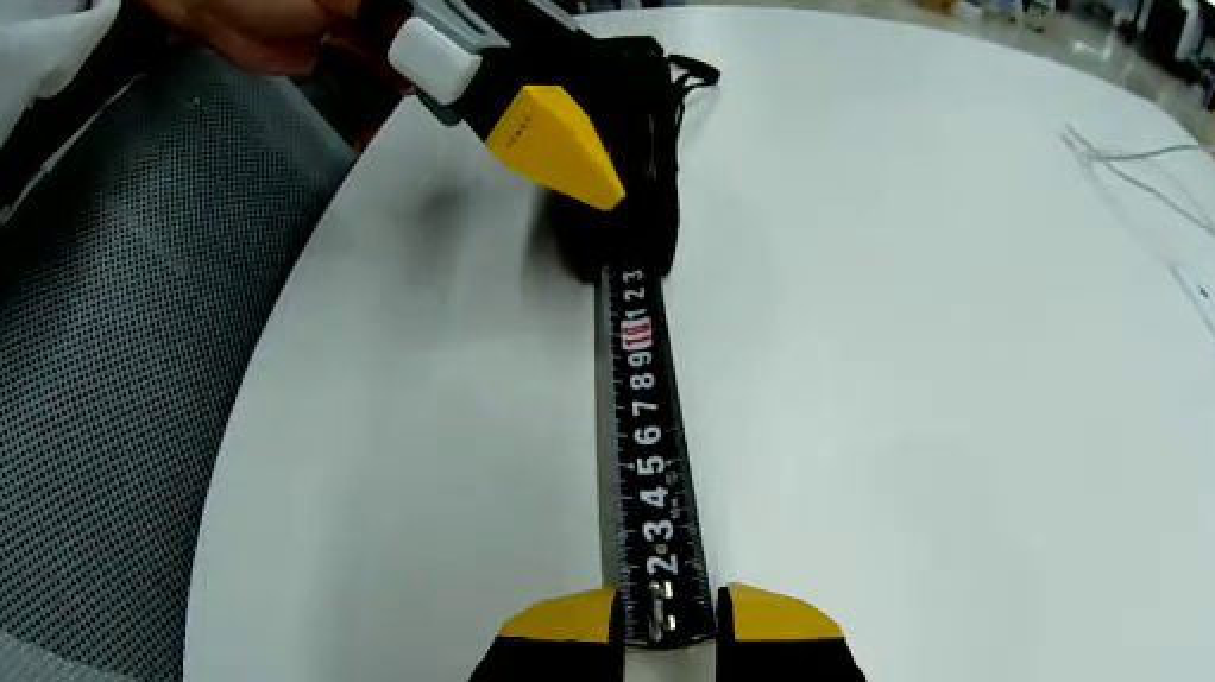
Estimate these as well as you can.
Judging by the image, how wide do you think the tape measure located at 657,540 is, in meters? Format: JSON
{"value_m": 0.025}
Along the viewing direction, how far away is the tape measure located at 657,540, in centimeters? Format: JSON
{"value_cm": 12.4}
